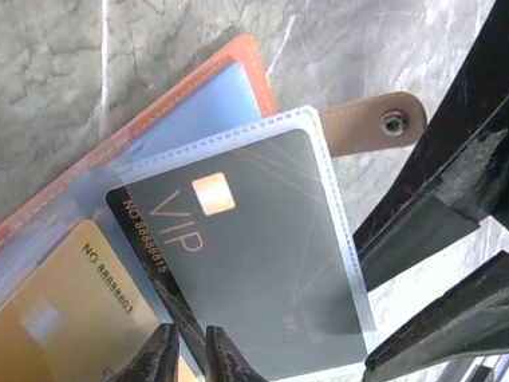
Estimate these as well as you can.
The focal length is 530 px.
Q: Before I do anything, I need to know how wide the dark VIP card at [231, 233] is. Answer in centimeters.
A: 5.2 centimeters.
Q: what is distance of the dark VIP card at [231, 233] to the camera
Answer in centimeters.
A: 14.0 centimeters.
